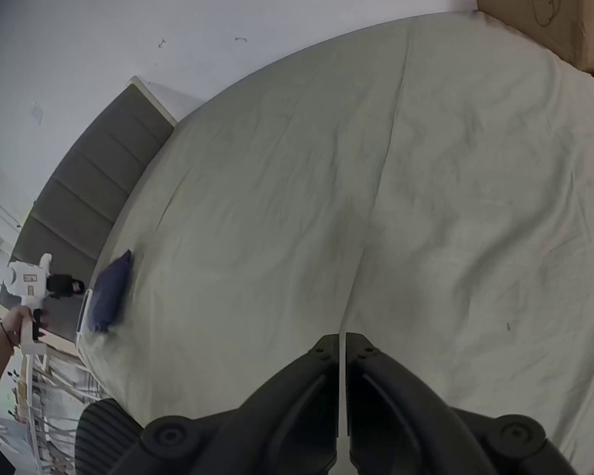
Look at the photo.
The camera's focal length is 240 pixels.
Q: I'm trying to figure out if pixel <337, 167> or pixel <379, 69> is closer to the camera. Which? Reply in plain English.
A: The nearer to the camera, of pixel <337, 167> and pixel <379, 69>, is pixel <337, 167>.
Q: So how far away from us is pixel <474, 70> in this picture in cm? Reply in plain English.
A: The photo places pixel <474, 70> at a depth of 27.0 centimeters.
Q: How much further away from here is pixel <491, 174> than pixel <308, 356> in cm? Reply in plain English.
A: From the camera, pixel <491, 174> is more distant than pixel <308, 356> by 9.6 centimeters.
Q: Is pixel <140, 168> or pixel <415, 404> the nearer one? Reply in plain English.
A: Between pixel <415, 404> and pixel <140, 168>, the nearer to the camera turns out to be pixel <415, 404>.
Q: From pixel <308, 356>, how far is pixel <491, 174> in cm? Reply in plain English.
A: The 3D distance between pixel <308, 356> and pixel <491, 174> comes to 24.0 centimeters.
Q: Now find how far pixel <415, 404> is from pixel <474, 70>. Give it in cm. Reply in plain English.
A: The estimated distance from pixel <415, 404> to pixel <474, 70> is 47.6 centimeters.
